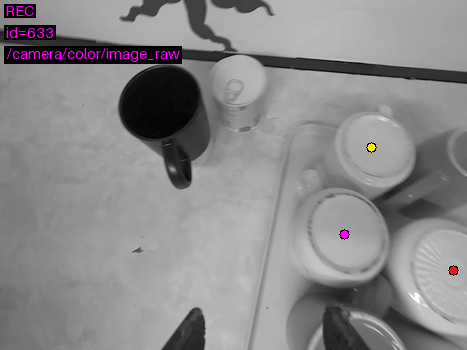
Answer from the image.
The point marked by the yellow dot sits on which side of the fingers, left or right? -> right
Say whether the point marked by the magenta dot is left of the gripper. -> no
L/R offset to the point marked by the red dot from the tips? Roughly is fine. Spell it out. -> seventeen centimetres to the right
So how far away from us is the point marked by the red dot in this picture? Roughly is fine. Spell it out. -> twenty centimetres
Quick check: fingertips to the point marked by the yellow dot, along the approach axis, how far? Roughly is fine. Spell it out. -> seventeen centimetres
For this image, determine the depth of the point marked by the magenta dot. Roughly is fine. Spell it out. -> twenty-one centimetres
